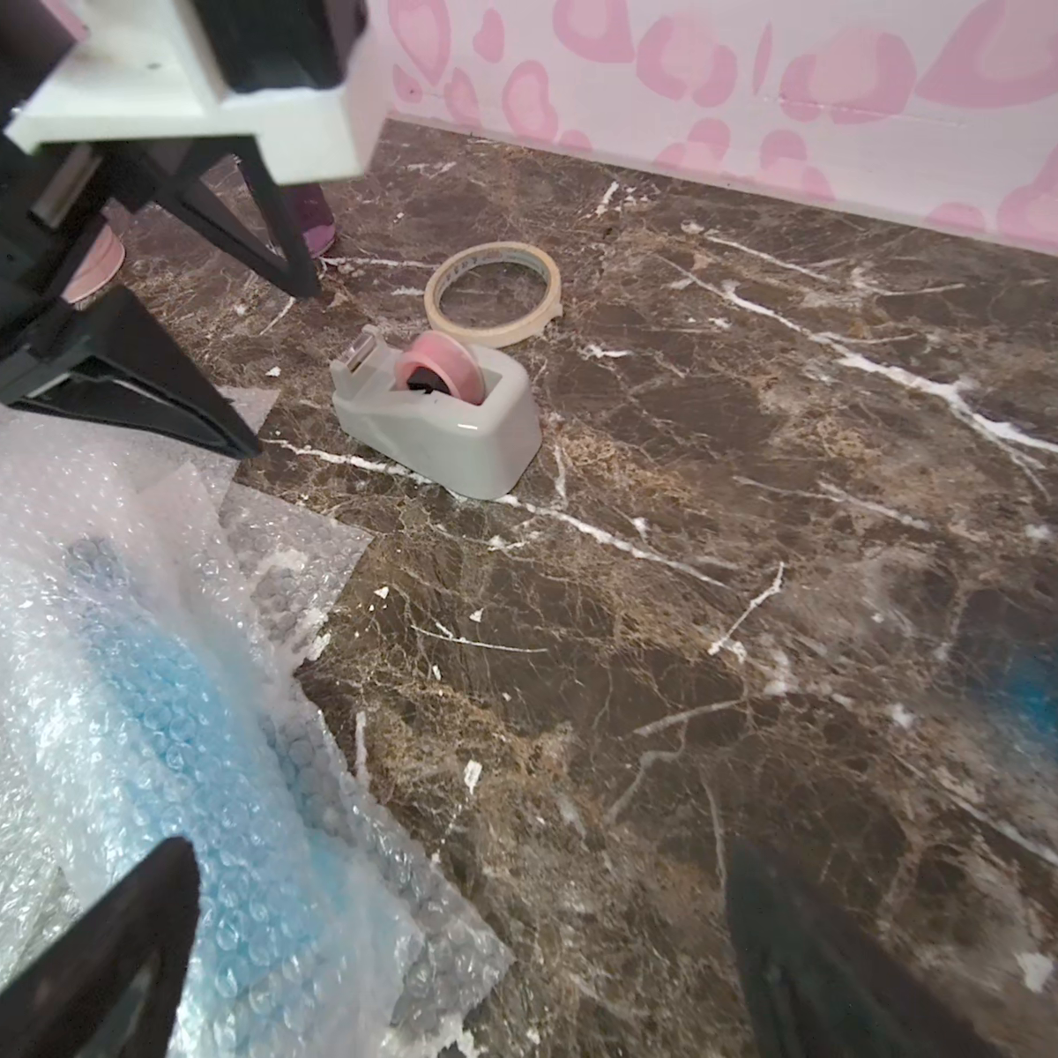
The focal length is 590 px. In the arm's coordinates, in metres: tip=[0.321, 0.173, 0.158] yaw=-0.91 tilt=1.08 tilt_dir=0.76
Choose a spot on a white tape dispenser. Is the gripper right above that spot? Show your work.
White tape dispenser: at (436, 406)
Going straight down, the gripper lands at: (538, 928)
Error right in the image: about -0.031 m
Error up in the image: about 0.200 m
Image right, in the arm's axes = (cos(yaw), sin(yaw)) = (cos(-0.91), sin(-0.91)) = (0.614, -0.790)
Image up, in the arm's axes = (-sin(yaw), cos(yaw)) = (0.790, 0.614)
Move = error right * image right + error up * image up = -0.031 * (0.614, -0.790) + 0.200 * (0.790, 0.614) = (0.139, 0.147) m
Target = tip + move = (0.321, 0.173) + (0.139, 0.147) = (0.460, 0.320) m
Length of the move = sqrt(0.139^2 + 0.147^2) = 0.202 m
Lined up (within 0.02 m)? 0.202 >= 0.02, so no
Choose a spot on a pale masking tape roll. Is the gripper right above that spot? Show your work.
Pale masking tape roll: at (525, 255)
Going straight down, the gripper lands at: (538, 928)
Error right in the image: about 0.019 m (as if seen from straight overhead; perspective puts the point's pixel left of the landing spot)
Error up in the image: about 0.368 m
Image right, in the arm's axes = (cos(yaw), sin(yaw)) = (cos(-0.91), sin(-0.91)) = (0.614, -0.790)
Image up, in the arm's axes = (-sin(yaw), cos(yaw)) = (0.790, 0.614)
Move = error right * image right + error up * image up = 0.019 * (0.614, -0.790) + 0.368 * (0.790, 0.614) = (0.302, 0.211) m
Target = tip + move = (0.321, 0.173) + (0.302, 0.211) = (0.623, 0.384) m
Length of the move = sqrt(0.302^2 + 0.211^2) = 0.368 m
Lined up (within 0.02 m)? 0.368 >= 0.02, so no
